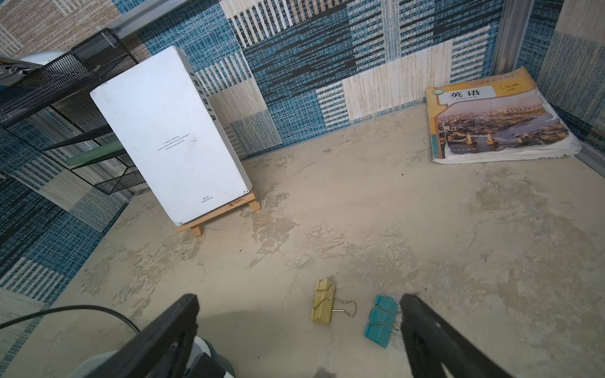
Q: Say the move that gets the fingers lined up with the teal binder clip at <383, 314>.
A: 10.5 cm to the right / 16.5 cm down
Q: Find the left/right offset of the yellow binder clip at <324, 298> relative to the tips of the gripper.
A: 3.5 cm to the right
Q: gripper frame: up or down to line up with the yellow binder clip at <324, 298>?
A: down
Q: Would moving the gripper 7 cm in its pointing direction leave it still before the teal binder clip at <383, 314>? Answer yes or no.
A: yes
